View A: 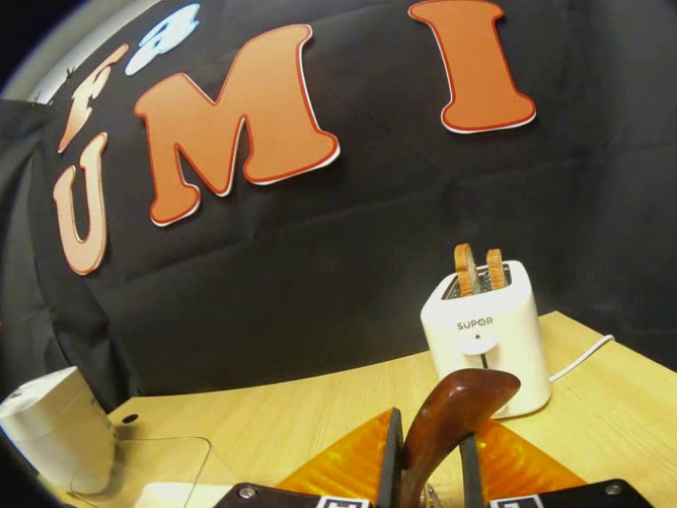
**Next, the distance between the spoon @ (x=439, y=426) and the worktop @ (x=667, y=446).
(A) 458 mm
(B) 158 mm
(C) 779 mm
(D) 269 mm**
D

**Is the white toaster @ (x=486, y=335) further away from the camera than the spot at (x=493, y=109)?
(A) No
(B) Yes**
A

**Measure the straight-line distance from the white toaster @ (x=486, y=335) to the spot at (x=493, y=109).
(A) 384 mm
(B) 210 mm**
A

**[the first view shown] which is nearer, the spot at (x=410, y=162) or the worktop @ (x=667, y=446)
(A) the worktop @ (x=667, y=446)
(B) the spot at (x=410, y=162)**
A

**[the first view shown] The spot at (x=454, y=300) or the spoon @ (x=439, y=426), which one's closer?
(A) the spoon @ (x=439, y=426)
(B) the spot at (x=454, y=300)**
A

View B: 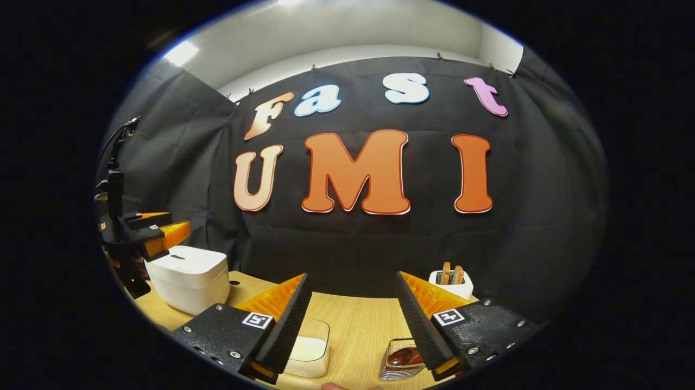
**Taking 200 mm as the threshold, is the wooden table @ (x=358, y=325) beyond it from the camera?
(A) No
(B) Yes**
B

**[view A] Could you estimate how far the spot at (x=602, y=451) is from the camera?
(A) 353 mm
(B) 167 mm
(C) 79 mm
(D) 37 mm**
B

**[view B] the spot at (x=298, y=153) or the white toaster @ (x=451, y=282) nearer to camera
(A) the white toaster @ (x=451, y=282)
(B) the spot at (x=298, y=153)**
A

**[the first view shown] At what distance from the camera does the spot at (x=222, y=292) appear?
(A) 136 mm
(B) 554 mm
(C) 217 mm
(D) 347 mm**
B

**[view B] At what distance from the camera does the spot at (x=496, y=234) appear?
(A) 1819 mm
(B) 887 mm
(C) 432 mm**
C

